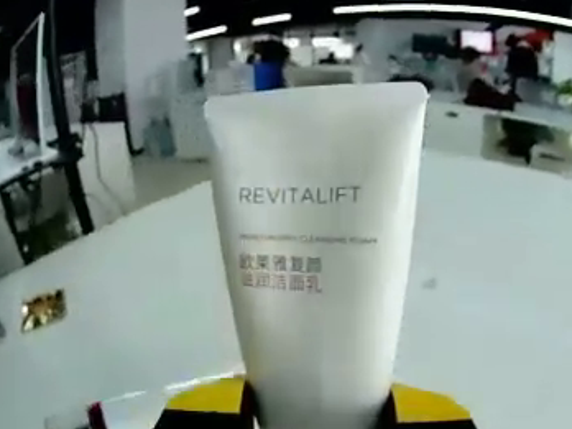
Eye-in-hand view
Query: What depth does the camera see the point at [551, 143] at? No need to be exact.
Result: Roughly 7 ft.
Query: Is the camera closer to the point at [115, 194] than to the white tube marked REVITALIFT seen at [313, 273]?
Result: No.
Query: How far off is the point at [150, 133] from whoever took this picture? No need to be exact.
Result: Roughly 13 ft.
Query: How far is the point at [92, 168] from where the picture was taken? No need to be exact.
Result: Roughly 6 ft.
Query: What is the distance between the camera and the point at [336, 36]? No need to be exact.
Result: Roughly 14 ft.
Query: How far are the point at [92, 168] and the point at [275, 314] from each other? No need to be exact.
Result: Roughly 7 ft.
